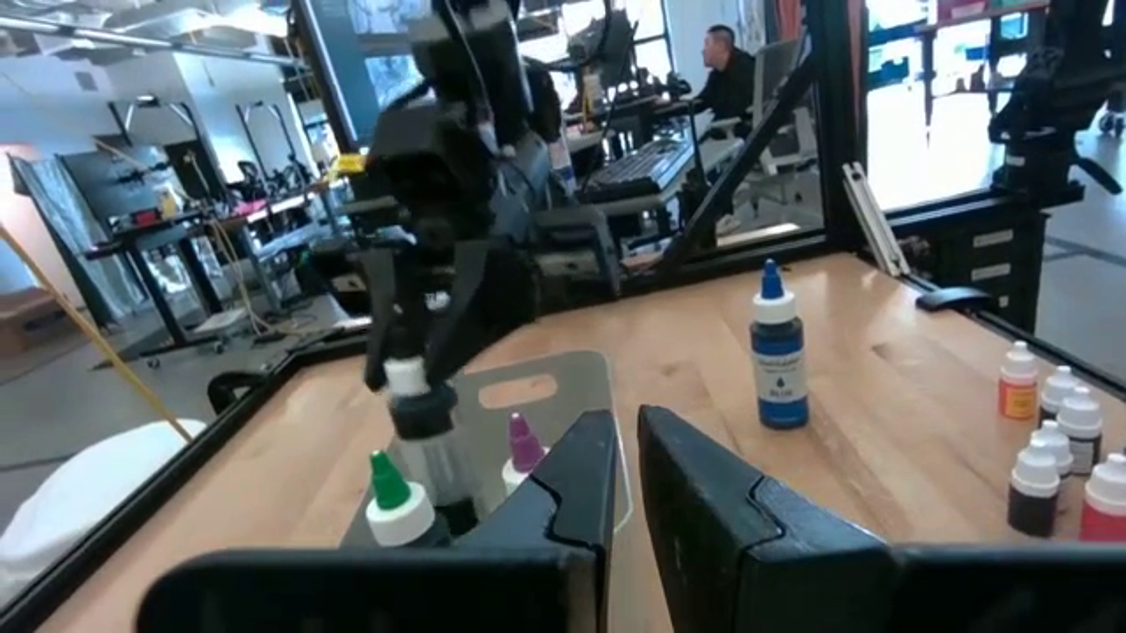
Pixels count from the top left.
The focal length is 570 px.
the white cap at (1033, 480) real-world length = 0.026m.
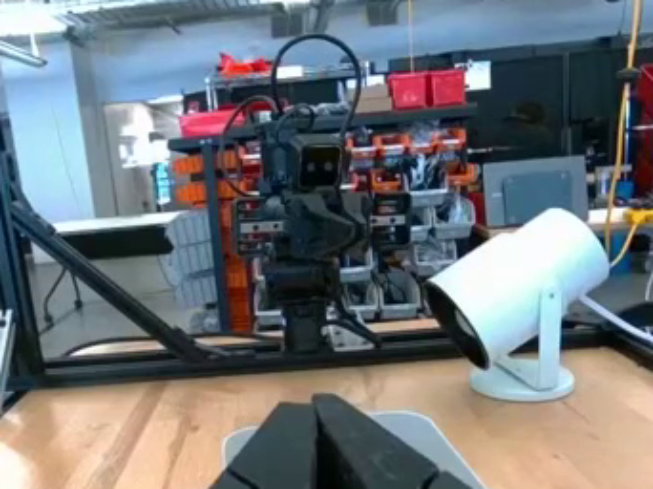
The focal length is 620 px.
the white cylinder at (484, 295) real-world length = 0.169m.
